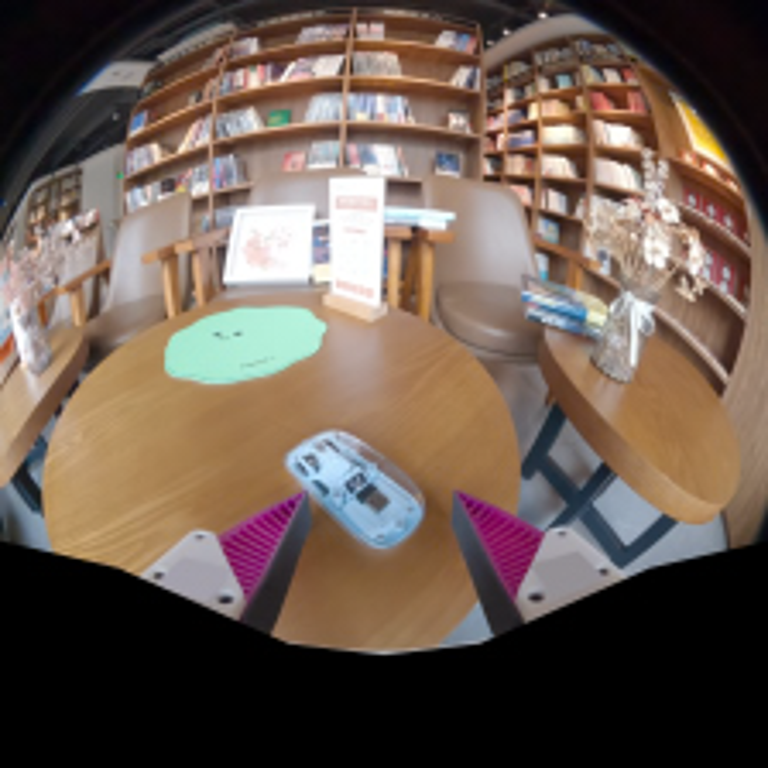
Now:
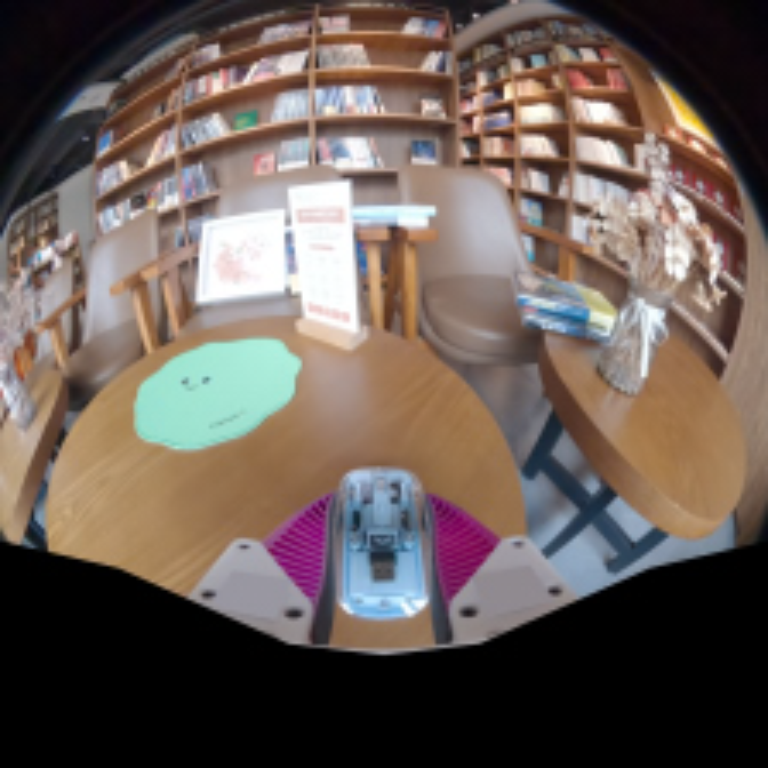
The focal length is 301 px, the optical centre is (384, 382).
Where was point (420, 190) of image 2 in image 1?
[441, 198]
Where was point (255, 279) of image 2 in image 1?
[281, 266]
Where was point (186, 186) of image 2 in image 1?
[217, 176]
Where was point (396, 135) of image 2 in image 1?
[422, 146]
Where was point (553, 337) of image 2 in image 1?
[553, 331]
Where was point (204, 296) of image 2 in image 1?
[231, 276]
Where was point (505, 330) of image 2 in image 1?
[511, 329]
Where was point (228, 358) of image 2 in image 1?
[258, 319]
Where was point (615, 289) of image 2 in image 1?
hidden
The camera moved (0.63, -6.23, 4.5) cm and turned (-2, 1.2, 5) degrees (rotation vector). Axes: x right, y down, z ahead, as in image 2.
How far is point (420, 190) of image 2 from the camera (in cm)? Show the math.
Same point in image 1: (441, 198)
Lens distortion: too large to triangulate
Estimated depth: about 86.1 cm
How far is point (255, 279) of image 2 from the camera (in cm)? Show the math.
Same point in image 1: (281, 266)
Lens distortion: too large to triangulate
Estimated depth: about 82.8 cm
